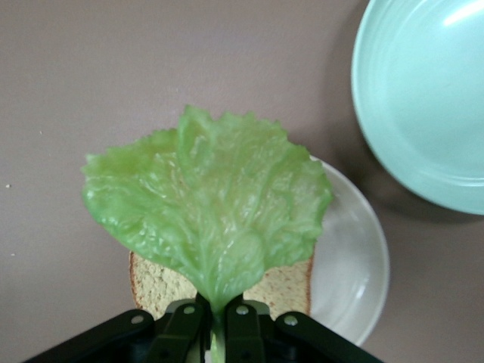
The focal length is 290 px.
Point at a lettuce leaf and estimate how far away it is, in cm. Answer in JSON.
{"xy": [208, 208], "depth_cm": 12.1}
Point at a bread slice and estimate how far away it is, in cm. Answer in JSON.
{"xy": [283, 290], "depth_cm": 23.1}
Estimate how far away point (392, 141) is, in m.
0.21
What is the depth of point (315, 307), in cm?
24.8
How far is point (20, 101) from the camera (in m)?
0.26
